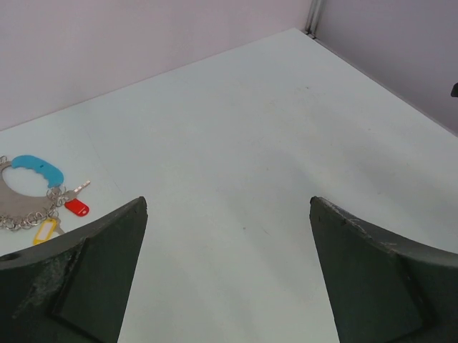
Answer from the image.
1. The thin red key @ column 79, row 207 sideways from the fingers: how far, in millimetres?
left: 259 mm
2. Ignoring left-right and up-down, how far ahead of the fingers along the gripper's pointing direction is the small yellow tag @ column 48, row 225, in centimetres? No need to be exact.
roughly 14 cm
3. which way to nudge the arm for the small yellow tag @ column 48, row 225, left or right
left
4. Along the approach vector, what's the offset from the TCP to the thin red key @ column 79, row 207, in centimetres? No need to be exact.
roughly 18 cm
